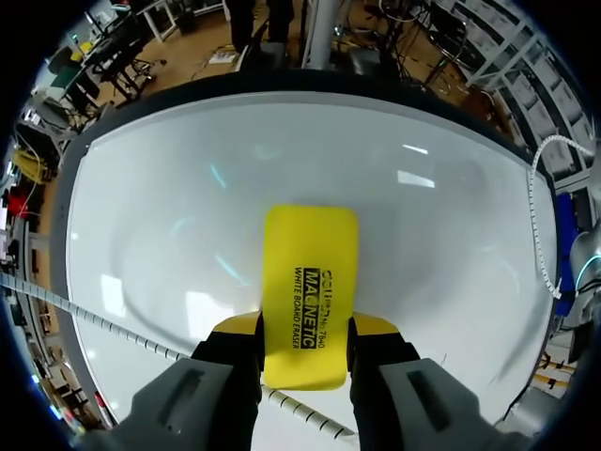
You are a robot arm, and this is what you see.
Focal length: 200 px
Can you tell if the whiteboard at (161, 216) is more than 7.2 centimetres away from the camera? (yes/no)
Yes.
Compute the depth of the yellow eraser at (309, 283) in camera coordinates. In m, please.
0.089
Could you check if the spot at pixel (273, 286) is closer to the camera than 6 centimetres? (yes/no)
No.
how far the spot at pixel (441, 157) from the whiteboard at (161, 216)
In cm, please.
24.7
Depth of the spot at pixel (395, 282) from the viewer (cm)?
12.7
